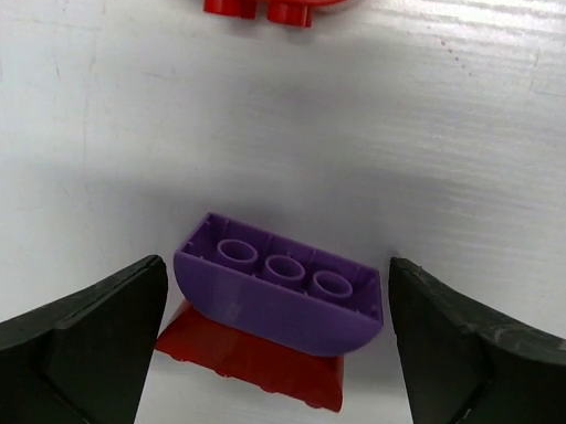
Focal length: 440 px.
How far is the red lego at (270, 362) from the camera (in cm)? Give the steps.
Real span ≈ 5.6 cm
Edges: (168, 326), (342, 388)
Span in the image = √((342 - 168)² + (388 - 326)²) = 185 px
Depth = focal length · real span / span in the image = 440 · 5.6 / 185 = 13.3 cm
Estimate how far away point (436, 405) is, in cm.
9.9
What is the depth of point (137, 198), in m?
0.155
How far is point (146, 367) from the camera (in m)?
0.131
